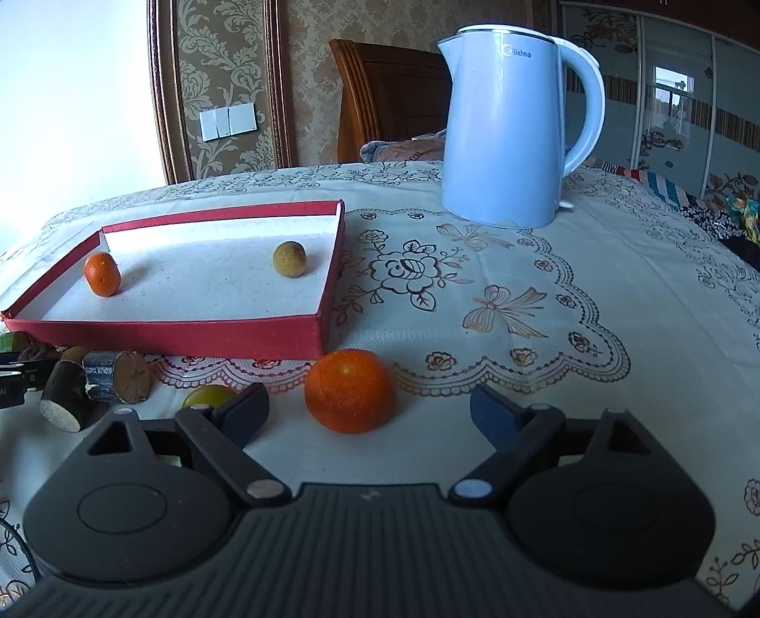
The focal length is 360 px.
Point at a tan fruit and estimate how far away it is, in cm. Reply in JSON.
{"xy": [289, 259], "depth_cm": 27.1}
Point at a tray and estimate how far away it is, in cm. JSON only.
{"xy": [189, 339], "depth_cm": 19.6}
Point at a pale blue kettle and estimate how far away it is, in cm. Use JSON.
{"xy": [503, 128], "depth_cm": 32.5}
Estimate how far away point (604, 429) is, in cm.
6.8
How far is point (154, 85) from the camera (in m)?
0.678
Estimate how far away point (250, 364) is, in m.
0.206
